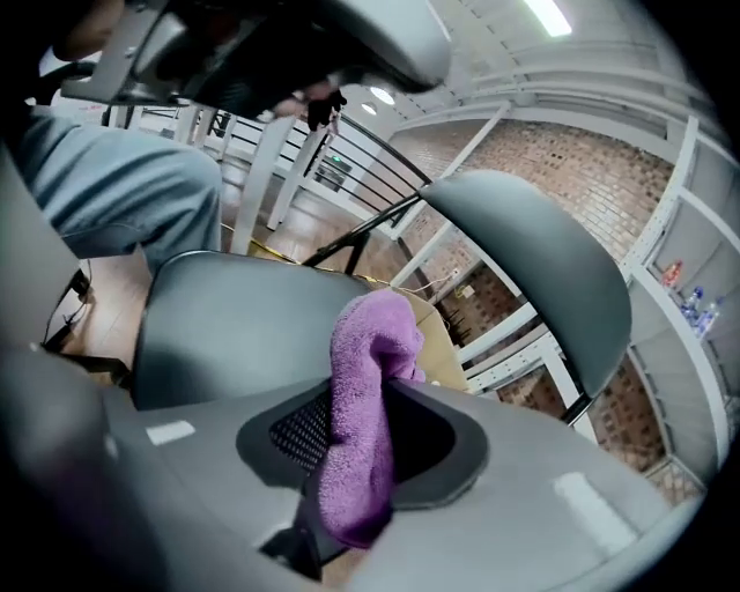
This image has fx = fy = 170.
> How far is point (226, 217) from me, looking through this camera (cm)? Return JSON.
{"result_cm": 80.8}
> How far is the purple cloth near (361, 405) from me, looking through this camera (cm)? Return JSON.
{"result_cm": 7.5}
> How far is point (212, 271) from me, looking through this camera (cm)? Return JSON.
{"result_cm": 17.9}
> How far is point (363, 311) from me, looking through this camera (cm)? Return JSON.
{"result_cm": 9.3}
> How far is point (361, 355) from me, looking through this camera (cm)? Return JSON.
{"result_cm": 7.9}
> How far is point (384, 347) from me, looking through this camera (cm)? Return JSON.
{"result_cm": 8.5}
